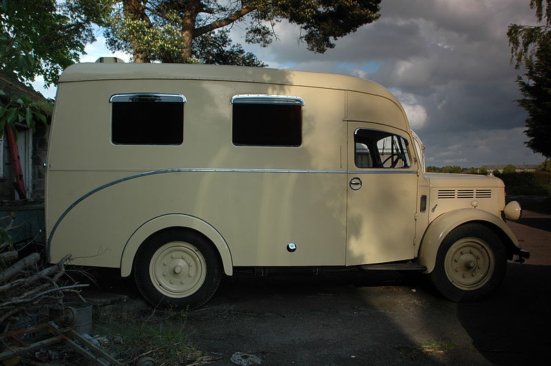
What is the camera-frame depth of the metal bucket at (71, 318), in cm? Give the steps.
Edge pixels: (49, 313), (93, 313)
Physical size across the line of sight ≈ 38.6 cm
Size in the image = 93 - 49 = 44 px
Focal length ≈ 450 px
Distance from the camera = focal length · physical size / size in the image = 450 · 38.6 / 44 = 394.8 cm
